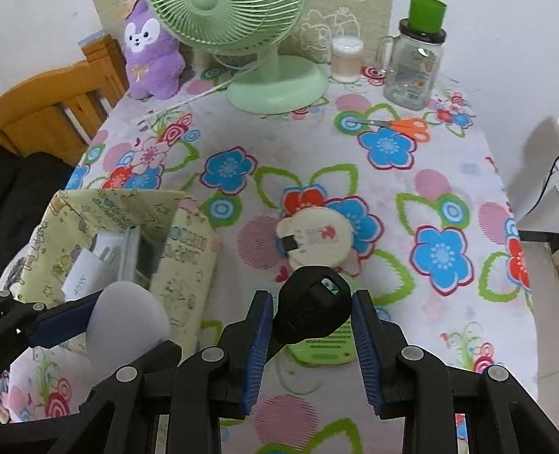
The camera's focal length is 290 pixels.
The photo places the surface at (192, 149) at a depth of 40.6 cm.
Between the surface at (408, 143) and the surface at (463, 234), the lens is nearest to the surface at (463, 234).
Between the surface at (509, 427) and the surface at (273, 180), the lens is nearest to the surface at (509, 427).
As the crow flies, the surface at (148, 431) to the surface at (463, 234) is 34.8 cm.
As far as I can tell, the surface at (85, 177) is 41.7 cm from the camera.
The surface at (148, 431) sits 6.0 cm from the camera.
